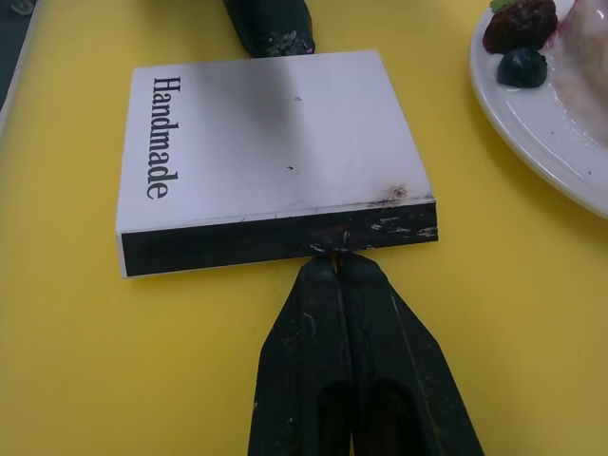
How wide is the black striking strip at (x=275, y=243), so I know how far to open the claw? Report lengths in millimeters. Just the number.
11
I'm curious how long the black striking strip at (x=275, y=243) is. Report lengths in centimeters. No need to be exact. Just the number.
8
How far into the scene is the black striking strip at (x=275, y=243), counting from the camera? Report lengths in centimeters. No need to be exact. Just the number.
10
